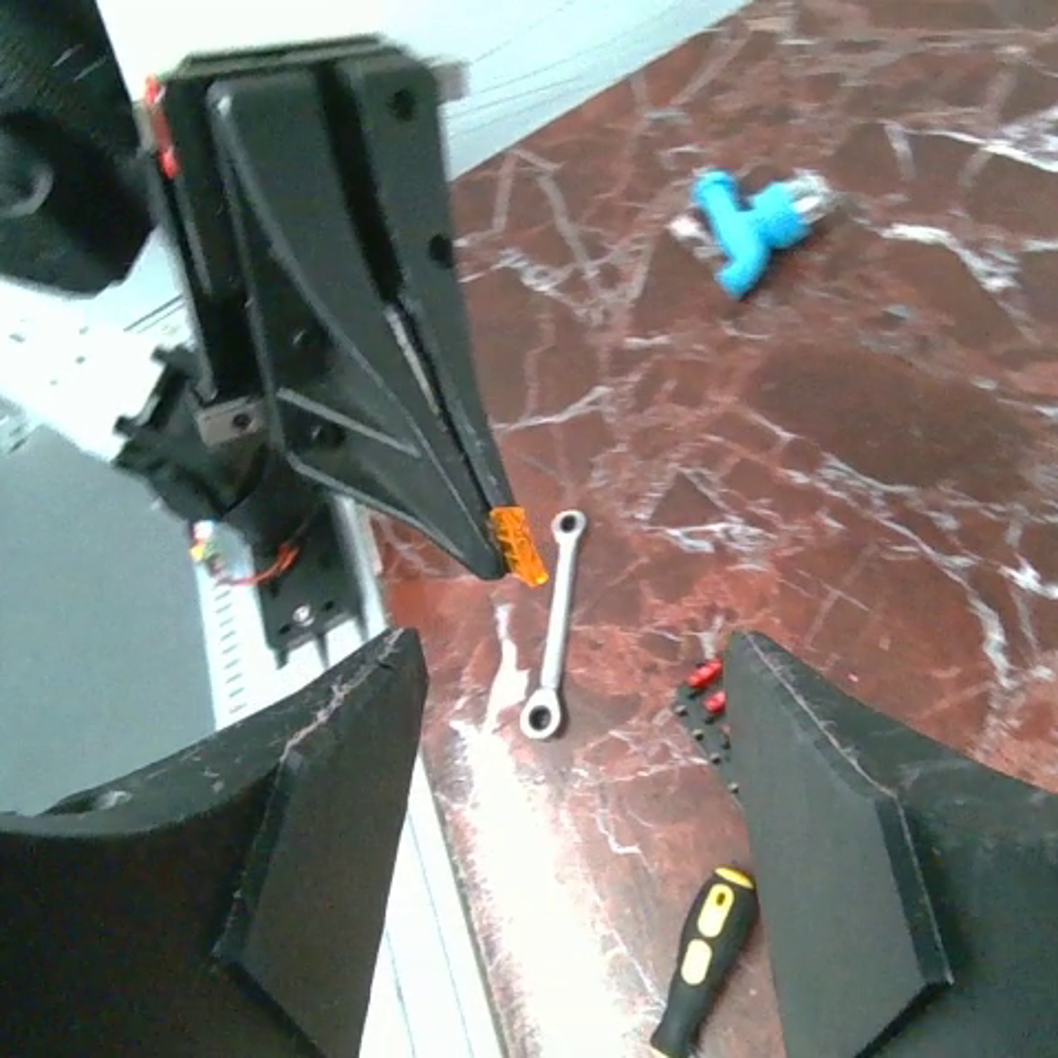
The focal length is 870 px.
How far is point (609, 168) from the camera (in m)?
0.664
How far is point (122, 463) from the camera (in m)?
0.457
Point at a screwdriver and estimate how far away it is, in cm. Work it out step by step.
Pixel: (721, 915)
Edges: (679, 952), (727, 975)
Size in pixels = √((727 − 679)² + (975 − 952)²) = 53 px
True size ≈ 2.2 cm
Depth = focal length × true size / size in pixels = 870 × 2.2 / 53 = 36.1 cm
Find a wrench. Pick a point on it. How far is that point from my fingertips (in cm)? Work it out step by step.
Where the fingertips would meet: at (546, 641), depth ≈ 14.9 cm
Wrench: at (541, 717), depth ≈ 47.5 cm
Ahead = object depth − fingertip depth = 47.5 − 14.9 = 32.6 cm
Right of the fingertips ≈ -1.5 cm
Down from the fingertips ≈ 8.1 cm
Total distance = √(ahead² + right² + down²) = √(32.6² + (-1.5)² + 8.1²) = 33.6 cm
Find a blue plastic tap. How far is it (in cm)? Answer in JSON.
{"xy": [781, 214], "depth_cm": 53.7}
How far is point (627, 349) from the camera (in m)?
0.574
